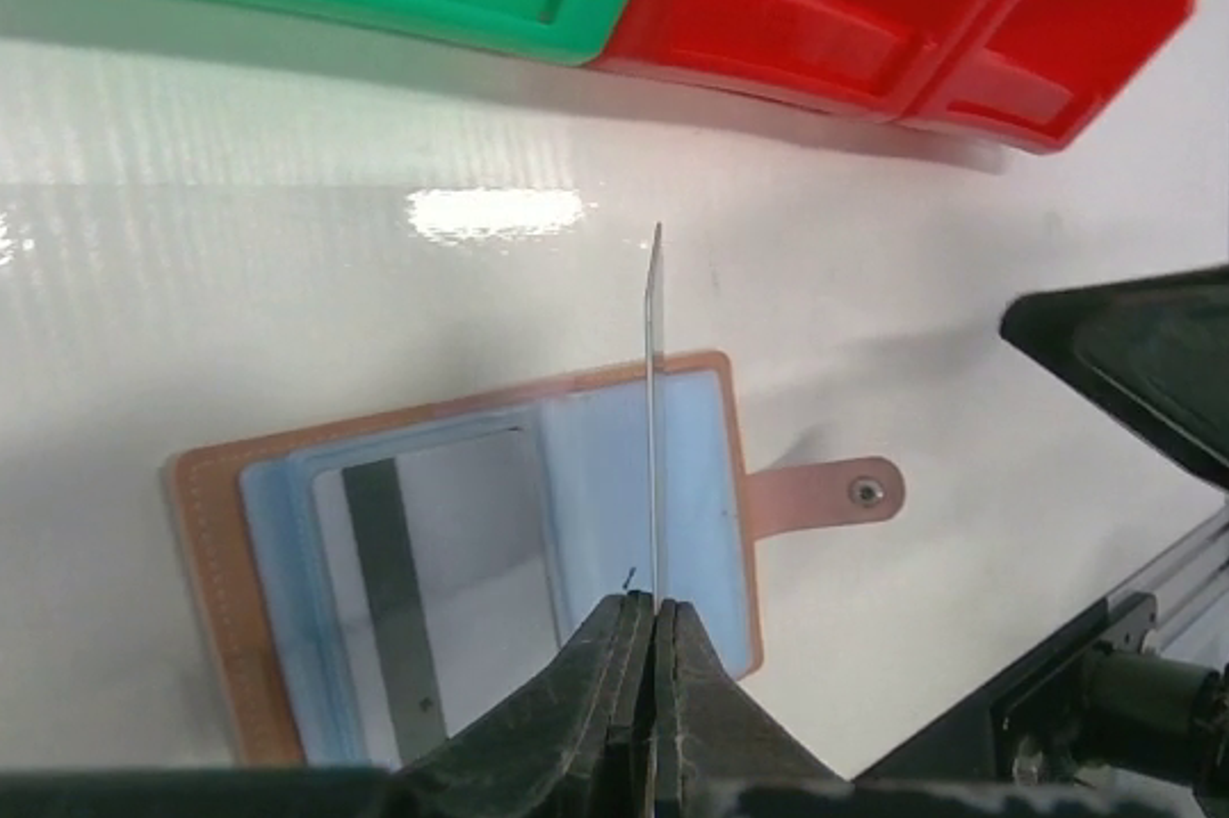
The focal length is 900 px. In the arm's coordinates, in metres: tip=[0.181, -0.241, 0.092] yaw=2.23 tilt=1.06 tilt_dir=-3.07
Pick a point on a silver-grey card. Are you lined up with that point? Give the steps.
Silver-grey card: at (479, 584)
Where the gripper would land if it went straight down: (429, 562)
Error right in the picture ≈ 0.014 m
Error up in the picture ≈ -0.007 m
Picture right, in the arm's axes = (cos(yaw), sin(yaw)) = (cos(2.23), sin(2.23)) = (-0.612, 0.790)
Picture up, in the arm's axes = (-sin(yaw), cos(yaw)) = (-0.790, -0.612)
Move = error right · picture right + error up · picture up = 0.014 · (-0.612, 0.790) + (-0.007) · (-0.790, -0.612) = (-0.003, 0.015) m
Target = tip + move = (0.181, -0.241) + (-0.003, 0.015) = (0.178, -0.226) m
Distance to move = √((-0.003)² + 0.015²) = 0.015 m
Lined up (within 0.02 m)? 0.015 < 0.02, so yes
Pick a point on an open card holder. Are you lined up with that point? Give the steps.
Open card holder: at (623, 493)
Where the gripper would land if it went straight down: (429, 562)
Error right in the picture ≈ 0.060 m
Error up in the picture ≈ 0.014 m
Picture right, in the arm's axes = (cos(yaw), sin(yaw)) = (cos(2.23), sin(2.23)) = (-0.612, 0.790)
Picture up, in the arm's axes = (-sin(yaw), cos(yaw)) = (-0.790, -0.612)
Move = error right · picture right + error up · picture up = 0.060 · (-0.612, 0.790) + 0.014 · (-0.790, -0.612) = (-0.048, 0.039) m
Target = tip + move = (0.181, -0.241) + (-0.048, 0.039) = (0.133, -0.202) m
Distance to move = √((-0.048)² + 0.039²) = 0.062 m
Lined up (within 0.02 m)? 0.062 ≥ 0.02, so no
